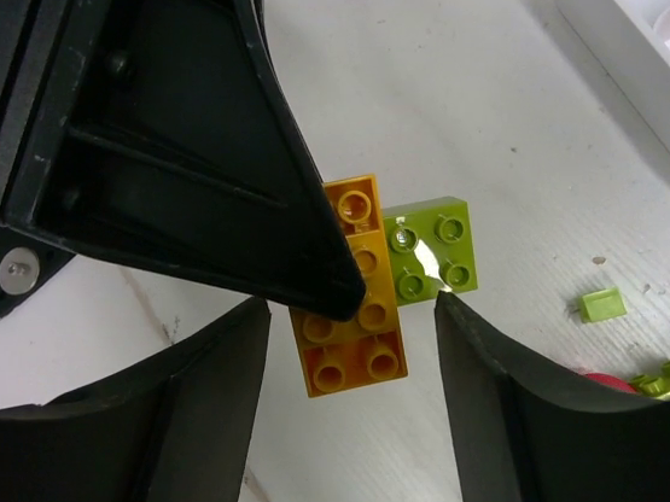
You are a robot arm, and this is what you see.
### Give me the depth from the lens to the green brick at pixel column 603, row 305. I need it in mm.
About 214 mm

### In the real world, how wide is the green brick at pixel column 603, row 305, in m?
About 0.013 m

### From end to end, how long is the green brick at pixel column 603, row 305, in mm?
About 19 mm

